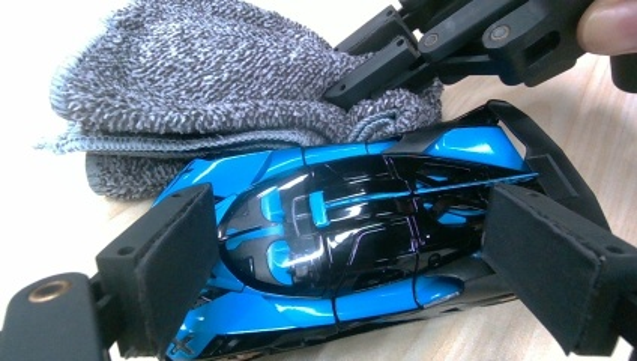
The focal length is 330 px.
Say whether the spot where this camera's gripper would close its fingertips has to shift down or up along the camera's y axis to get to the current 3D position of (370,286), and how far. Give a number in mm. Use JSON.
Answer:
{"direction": "down", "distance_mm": 23}

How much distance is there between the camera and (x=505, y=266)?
0.080 m

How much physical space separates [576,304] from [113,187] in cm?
14.2

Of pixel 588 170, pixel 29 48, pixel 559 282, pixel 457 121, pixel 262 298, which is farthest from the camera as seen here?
pixel 29 48

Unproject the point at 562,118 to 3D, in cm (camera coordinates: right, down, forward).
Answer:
(12.7, -3.3, 16.9)

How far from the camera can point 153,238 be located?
2.51 inches

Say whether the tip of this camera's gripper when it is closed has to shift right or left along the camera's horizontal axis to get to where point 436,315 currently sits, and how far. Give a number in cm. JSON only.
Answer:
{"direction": "right", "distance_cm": 2.8}

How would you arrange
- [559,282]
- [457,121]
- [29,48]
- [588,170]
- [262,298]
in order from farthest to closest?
[29,48] → [588,170] → [457,121] → [262,298] → [559,282]

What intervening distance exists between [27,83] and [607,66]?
324 millimetres

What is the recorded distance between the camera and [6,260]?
0.385ft

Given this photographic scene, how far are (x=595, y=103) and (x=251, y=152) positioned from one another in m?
0.187

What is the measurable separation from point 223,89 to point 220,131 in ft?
0.052

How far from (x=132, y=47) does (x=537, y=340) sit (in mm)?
173

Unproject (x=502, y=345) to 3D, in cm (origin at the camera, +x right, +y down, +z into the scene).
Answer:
(6.2, 5.5, 10.9)

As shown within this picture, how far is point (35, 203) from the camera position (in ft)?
0.426

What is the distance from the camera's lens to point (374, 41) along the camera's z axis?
13.4 cm

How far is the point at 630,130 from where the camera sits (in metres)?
0.166

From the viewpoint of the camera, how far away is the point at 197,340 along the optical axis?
8.2cm

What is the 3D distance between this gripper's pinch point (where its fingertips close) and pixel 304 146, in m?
0.027

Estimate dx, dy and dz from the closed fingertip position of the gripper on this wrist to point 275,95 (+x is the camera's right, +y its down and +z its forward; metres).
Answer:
(-0.026, -0.039, 0.009)

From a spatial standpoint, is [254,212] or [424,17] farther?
[424,17]

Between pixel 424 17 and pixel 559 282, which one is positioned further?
pixel 424 17

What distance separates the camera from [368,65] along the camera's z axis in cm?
12.5

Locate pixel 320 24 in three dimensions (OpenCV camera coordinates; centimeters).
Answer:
(0.1, -9.8, 20.4)

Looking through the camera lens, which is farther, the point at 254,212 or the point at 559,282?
the point at 254,212

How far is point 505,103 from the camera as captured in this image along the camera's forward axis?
0.402 ft
